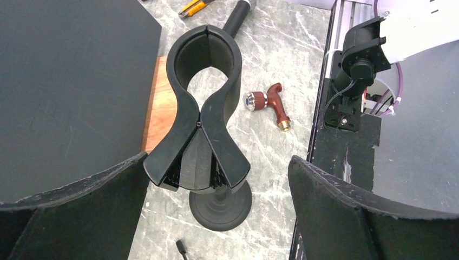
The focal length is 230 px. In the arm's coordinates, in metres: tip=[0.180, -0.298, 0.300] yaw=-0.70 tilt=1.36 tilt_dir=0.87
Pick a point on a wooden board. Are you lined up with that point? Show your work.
Wooden board: at (161, 112)
Going straight down, the gripper lands at: (219, 158)
Gap right in the image ≈ -0.131 m
Gap up in the image ≈ 0.194 m
Image right, in the arm's axes = (cos(yaw), sin(yaw)) = (cos(-0.70), sin(-0.70)) = (0.765, -0.644)
Image up, in the arm's axes = (-sin(yaw), cos(yaw)) = (0.644, 0.765)
Move = gap right × image right + gap up × image up = -0.131 × (0.765, -0.644) + 0.194 × (0.644, 0.765) = (0.025, 0.233) m
Goal = tip + move = (0.180, -0.298) + (0.025, 0.233) = (0.205, -0.065) m
Distance to move = √(0.025² + 0.233²) = 0.234 m
Lined up (within 0.02 m)? 0.234 ≥ 0.02, so no
